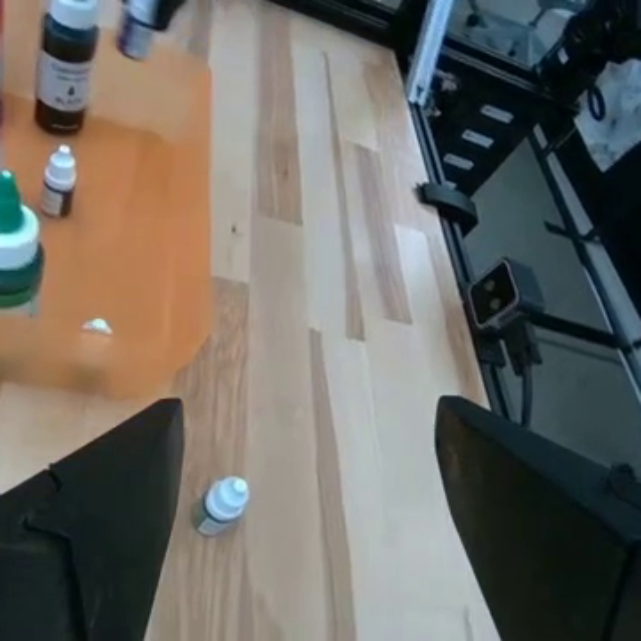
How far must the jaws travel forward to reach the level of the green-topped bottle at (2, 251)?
5.1 in.
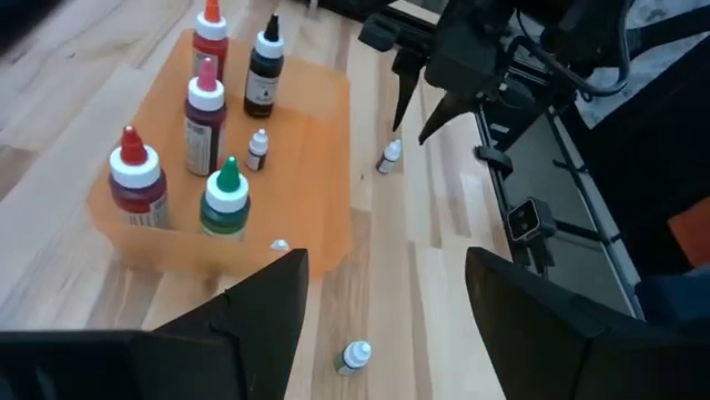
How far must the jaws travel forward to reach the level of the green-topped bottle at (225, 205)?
5.0 in.
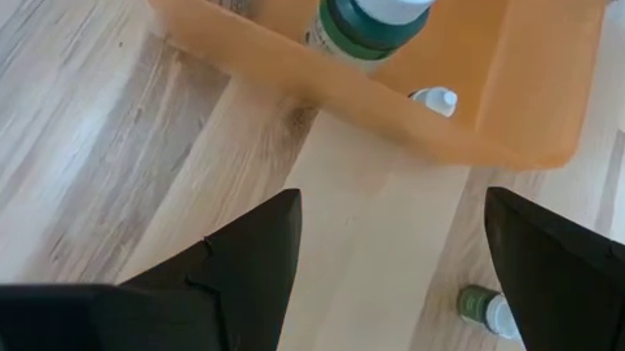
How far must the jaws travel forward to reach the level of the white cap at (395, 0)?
1.1 in.
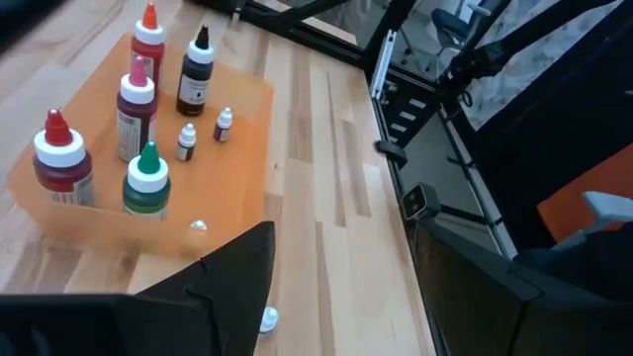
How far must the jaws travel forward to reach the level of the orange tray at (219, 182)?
10.4 in.
